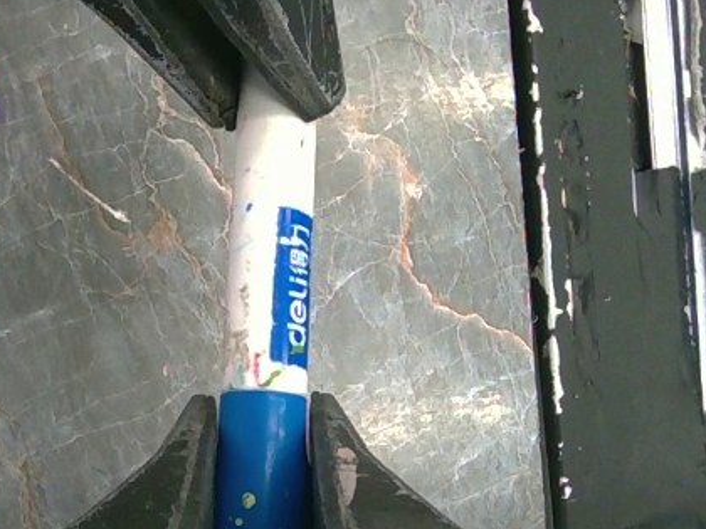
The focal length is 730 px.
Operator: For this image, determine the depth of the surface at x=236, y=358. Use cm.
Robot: Estimated at 11.8cm.
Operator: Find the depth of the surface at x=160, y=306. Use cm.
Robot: About 24.9cm.
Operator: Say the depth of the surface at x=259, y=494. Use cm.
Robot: The depth is 11.1cm.
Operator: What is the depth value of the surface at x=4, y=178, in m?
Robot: Somewhere near 0.237m.
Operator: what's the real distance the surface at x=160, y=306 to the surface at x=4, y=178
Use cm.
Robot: Estimated: 6.8cm.
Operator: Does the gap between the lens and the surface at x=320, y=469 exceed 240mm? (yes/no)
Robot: No.
